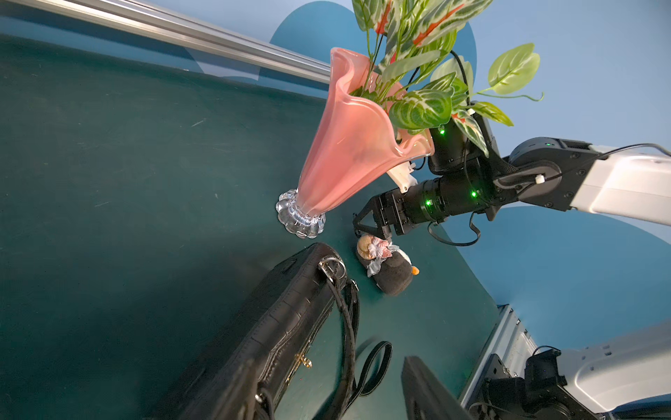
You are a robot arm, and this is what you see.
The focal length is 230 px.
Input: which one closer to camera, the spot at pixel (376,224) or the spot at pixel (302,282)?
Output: The spot at pixel (302,282).
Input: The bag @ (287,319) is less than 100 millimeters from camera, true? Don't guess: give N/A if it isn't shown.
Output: Nope.
